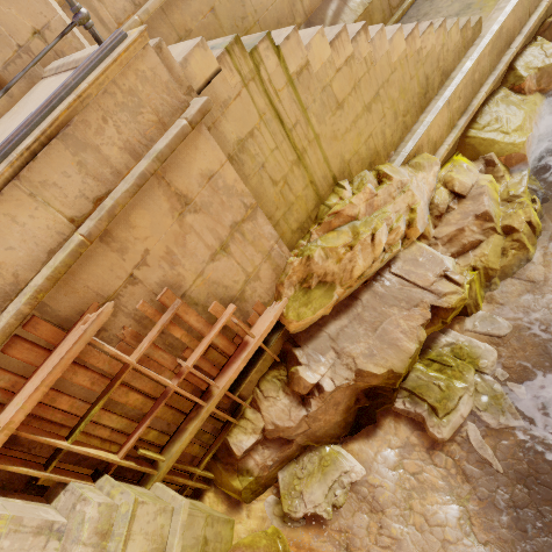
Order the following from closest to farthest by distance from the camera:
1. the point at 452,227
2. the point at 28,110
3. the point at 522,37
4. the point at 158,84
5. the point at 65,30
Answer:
the point at 65,30, the point at 158,84, the point at 28,110, the point at 452,227, the point at 522,37

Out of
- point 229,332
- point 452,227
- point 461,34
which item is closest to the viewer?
point 229,332

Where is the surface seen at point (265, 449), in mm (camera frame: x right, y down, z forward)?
(-143, 2338, 4804)

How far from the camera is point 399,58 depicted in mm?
5503

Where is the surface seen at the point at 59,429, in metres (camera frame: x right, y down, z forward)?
(-2.06, 1.46, 3.36)

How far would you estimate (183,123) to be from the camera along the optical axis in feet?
11.0

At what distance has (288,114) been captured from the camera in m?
4.40

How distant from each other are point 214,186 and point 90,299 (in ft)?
5.38

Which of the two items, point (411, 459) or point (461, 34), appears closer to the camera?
point (411, 459)

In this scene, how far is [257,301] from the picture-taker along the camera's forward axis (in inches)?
187

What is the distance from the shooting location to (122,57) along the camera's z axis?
2.99 metres

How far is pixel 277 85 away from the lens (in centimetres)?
418

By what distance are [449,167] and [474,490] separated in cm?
502

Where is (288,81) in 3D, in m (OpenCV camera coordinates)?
(0.13, -2.10, 4.28)

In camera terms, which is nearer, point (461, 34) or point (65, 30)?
point (65, 30)

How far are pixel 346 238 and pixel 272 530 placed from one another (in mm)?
3933

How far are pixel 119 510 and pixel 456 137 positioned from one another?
7290mm

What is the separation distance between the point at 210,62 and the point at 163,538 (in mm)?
4672

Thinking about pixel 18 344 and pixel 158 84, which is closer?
pixel 18 344

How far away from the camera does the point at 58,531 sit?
3.02 m

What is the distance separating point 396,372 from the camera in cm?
473

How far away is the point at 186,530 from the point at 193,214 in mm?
3431

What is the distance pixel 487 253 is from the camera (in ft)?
18.7
